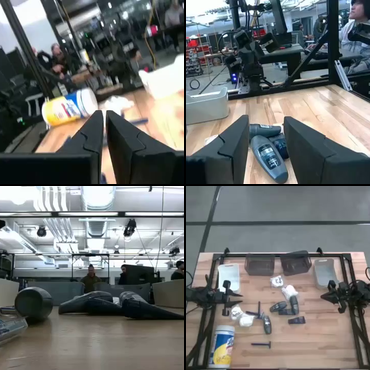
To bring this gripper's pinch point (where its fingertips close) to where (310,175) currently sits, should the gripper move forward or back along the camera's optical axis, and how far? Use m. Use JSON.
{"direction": "back", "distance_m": 0.039}

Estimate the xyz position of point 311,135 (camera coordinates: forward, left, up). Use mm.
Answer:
(80, -15, -20)

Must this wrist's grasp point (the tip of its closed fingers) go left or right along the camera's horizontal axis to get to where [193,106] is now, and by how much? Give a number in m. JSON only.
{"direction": "left", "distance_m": 0.231}

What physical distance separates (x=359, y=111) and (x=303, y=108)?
0.123 meters

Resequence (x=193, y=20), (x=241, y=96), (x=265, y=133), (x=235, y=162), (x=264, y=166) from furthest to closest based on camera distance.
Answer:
1. (x=193, y=20)
2. (x=241, y=96)
3. (x=265, y=133)
4. (x=264, y=166)
5. (x=235, y=162)

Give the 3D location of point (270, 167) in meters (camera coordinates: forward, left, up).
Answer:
(0.267, 0.013, -0.122)

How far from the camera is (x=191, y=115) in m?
0.448

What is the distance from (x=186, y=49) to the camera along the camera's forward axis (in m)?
3.472

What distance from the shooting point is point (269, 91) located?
567mm

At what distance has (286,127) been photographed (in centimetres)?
9.9

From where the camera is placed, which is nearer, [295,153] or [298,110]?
[295,153]

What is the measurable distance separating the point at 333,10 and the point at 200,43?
11.642 ft

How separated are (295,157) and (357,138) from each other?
0.907ft

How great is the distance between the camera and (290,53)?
746 mm

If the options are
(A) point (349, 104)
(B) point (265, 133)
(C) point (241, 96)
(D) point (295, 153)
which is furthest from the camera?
(C) point (241, 96)

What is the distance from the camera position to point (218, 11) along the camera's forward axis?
3438 mm

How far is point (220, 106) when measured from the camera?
0.453 meters

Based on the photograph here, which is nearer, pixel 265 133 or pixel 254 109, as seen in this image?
pixel 265 133

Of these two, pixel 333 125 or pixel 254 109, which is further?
pixel 254 109

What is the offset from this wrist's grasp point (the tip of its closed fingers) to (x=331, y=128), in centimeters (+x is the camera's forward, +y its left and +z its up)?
(25.0, -11.6, -5.4)

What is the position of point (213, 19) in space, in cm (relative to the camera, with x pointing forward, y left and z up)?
(347.0, 140.7, 160.8)

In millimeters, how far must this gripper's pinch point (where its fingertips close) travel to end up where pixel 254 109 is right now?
362

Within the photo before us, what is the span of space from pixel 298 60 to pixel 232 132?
0.719m

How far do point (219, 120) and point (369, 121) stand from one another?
1.141 ft

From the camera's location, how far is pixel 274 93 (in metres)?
0.549

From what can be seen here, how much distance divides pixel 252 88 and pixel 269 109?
0.146 metres

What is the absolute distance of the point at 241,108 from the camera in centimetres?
48.1
